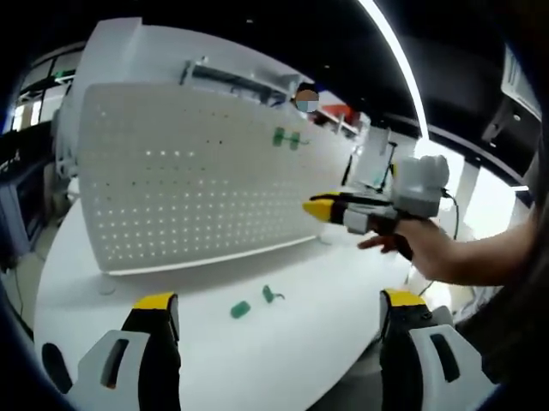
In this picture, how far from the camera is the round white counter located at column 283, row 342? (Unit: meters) About 0.264m.
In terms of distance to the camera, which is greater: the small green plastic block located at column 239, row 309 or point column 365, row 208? The small green plastic block located at column 239, row 309.
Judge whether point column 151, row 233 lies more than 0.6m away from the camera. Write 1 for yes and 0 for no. 0
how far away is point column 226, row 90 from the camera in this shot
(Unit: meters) About 2.269m.
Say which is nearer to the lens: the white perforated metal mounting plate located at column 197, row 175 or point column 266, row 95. The white perforated metal mounting plate located at column 197, row 175.
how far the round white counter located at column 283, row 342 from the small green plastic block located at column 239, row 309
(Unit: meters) About 0.105m.
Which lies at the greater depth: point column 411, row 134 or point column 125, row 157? Point column 411, row 134.
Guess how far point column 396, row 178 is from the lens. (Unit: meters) About 0.173m.
